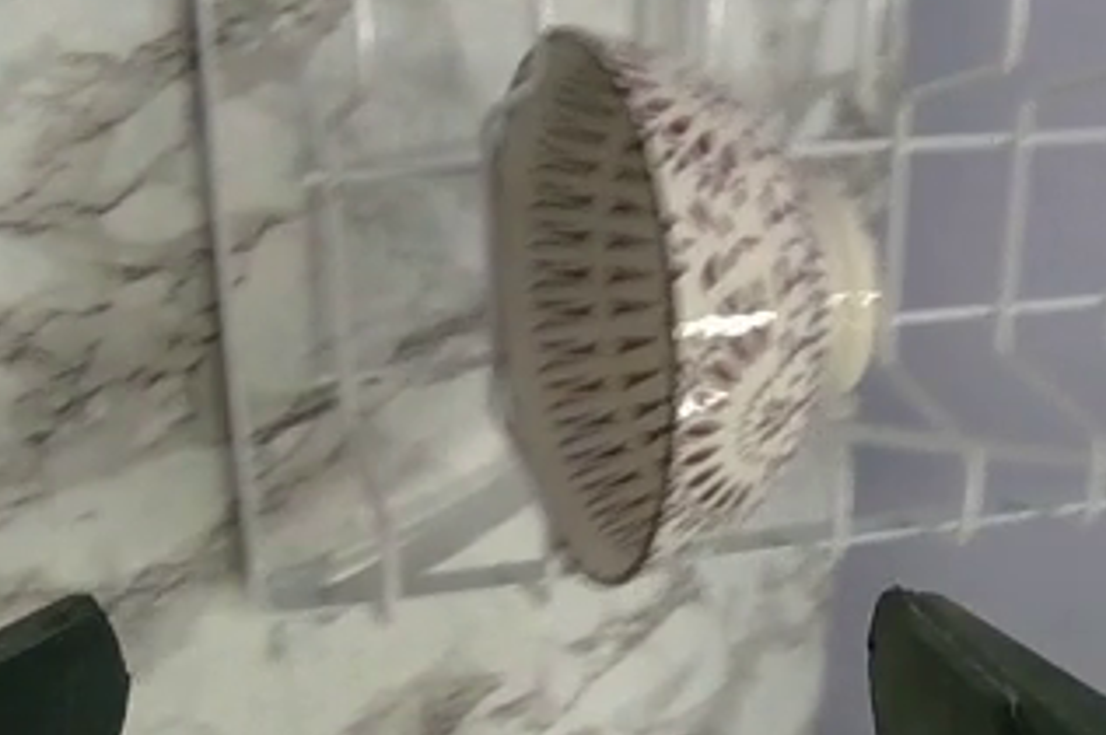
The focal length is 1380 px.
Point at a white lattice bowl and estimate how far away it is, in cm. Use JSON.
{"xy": [680, 295], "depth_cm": 23.3}
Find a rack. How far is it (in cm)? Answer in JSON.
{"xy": [1100, 134], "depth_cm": 63.3}
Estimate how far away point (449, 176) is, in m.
0.37
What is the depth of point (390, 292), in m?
0.36
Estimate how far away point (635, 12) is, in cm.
43.3
